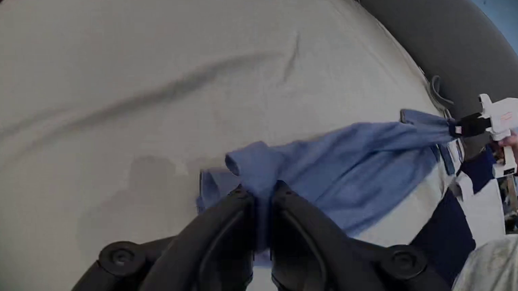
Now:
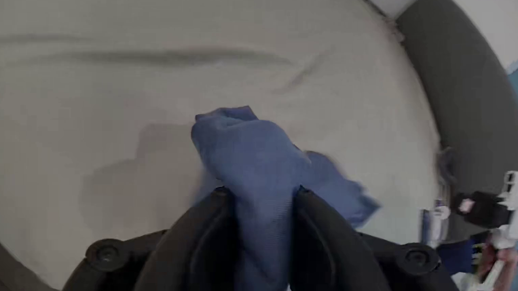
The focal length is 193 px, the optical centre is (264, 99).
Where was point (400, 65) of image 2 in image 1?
[363, 20]
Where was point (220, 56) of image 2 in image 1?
[215, 72]
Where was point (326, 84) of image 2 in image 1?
[313, 61]
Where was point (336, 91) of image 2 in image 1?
[323, 64]
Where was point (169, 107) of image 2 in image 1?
[194, 137]
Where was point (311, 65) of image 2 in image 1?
[294, 50]
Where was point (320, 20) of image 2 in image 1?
[281, 6]
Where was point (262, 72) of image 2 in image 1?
[258, 71]
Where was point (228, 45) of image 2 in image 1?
[217, 59]
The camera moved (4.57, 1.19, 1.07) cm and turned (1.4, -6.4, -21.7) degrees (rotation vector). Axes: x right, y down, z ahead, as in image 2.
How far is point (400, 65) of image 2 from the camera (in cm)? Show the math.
In image 1: (363, 20)
Lens distortion: too large to triangulate
Estimated depth ≈ 75.7 cm
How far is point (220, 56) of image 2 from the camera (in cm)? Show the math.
In image 1: (215, 72)
Lens distortion: small
With the camera's turn undone = (215, 72) rotated by (-1.4, 6.4, 21.7) degrees = (249, 65)
Parallax in x = 249 − 220 = 29 px
Pixels from centre = 249 − 264 = -15 px
Depth = (focal length × move right − pixels from centre × move ahead) ÷ parallax = (193 × 4.57 − (-15) × 1.07) ÷ 29 = (882.01 − (-16.05)) ÷ 29 = 898.06 ÷ 29 = 31.0 cm
